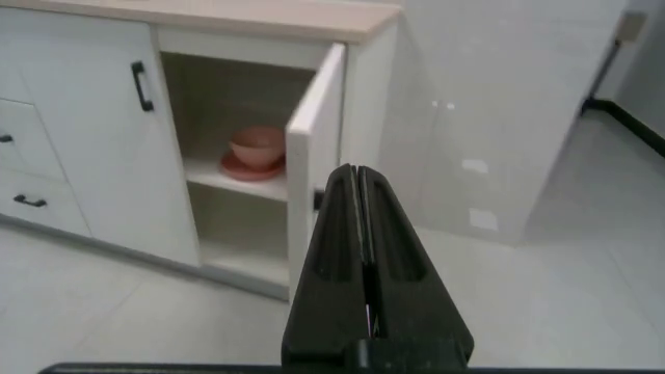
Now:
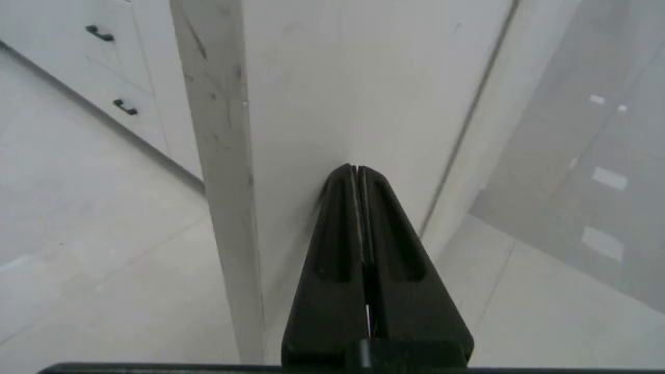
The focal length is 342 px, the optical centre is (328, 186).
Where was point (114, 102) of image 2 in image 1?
[15, 198]
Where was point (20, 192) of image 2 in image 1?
out of view
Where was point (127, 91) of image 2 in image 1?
[31, 185]
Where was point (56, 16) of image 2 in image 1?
out of view
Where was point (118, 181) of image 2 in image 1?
[33, 277]
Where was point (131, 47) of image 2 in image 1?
[35, 142]
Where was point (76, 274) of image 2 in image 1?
out of view
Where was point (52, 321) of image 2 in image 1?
out of view
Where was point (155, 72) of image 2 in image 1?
[68, 160]
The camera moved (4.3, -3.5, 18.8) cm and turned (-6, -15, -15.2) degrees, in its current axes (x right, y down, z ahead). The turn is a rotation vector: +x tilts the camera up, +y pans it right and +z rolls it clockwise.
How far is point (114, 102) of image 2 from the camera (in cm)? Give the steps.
Same point in image 1: (15, 198)
Lens distortion: small
Without the rotation = (15, 198) rotated by (6, 15, 15.2) degrees = (157, 104)
Shift in x = 157 − 114 = 43 px
Pixels from centre = 157 − 328 = -171 px
Depth = (focal length × move right − pixels from centre × move ahead) ÷ shift = (342 × 4.3 − (-171) × 18.8) ÷ 43 = (1470.6 − (-3214.8)) ÷ 43 = 4685.4 ÷ 43 = 109.0 cm
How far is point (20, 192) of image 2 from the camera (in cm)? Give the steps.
Same point in image 1: out of view, so can't triangulate
Depth ≈ 107.2 cm
